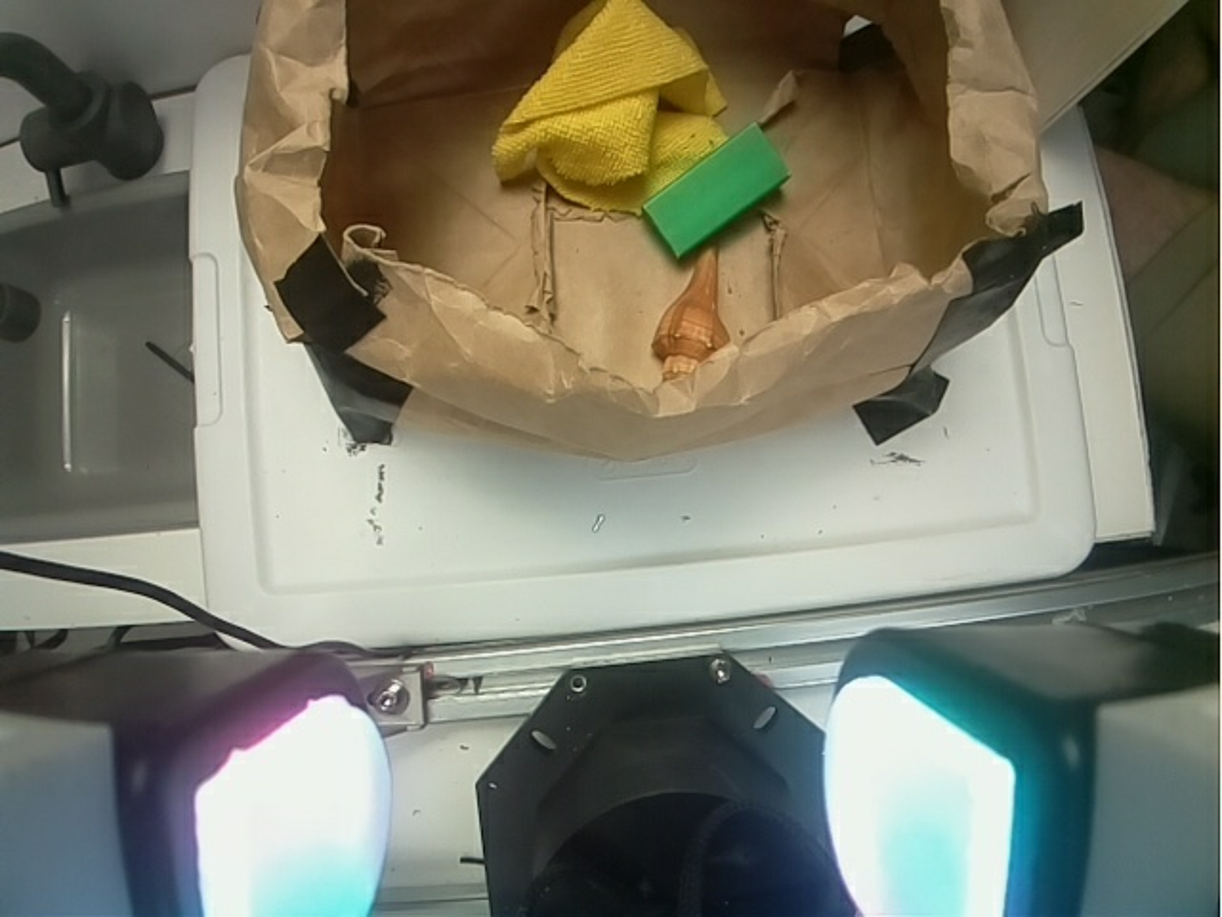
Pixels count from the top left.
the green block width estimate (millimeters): 30
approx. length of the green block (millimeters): 62
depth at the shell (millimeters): 265
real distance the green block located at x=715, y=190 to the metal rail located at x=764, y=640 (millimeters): 200
